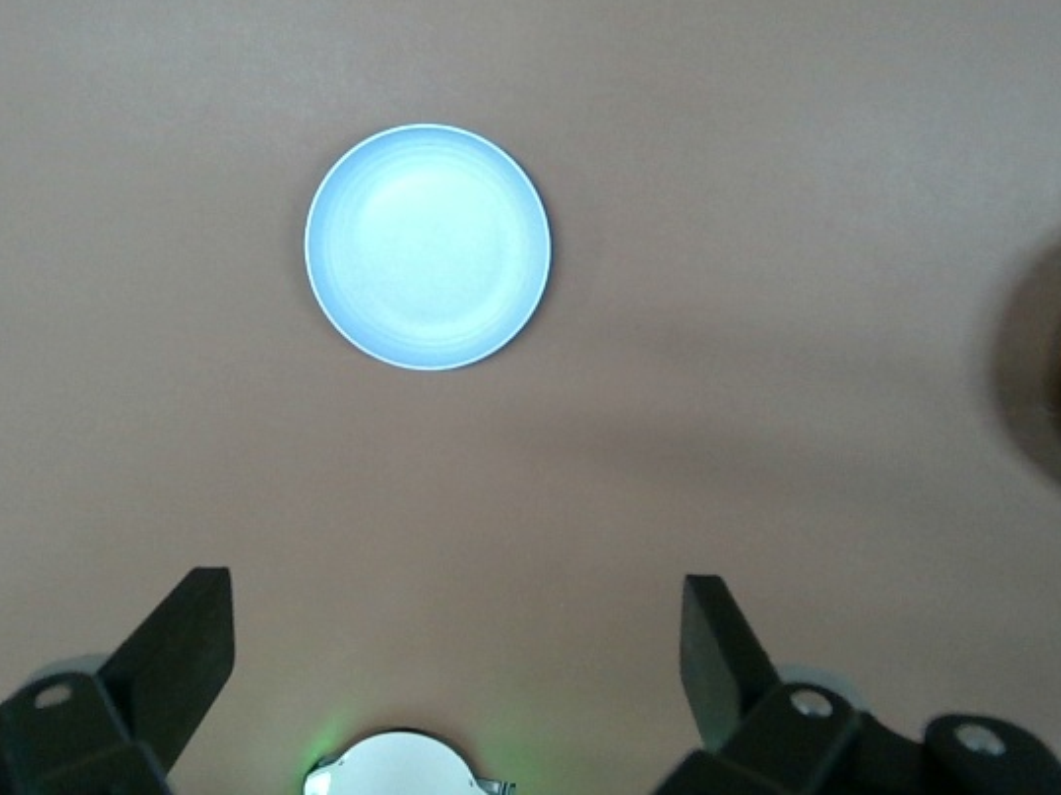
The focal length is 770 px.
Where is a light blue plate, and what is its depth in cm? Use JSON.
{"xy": [428, 243], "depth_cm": 63.4}
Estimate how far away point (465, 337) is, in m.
0.642
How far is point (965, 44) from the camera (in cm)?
61.1
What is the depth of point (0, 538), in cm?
69.7
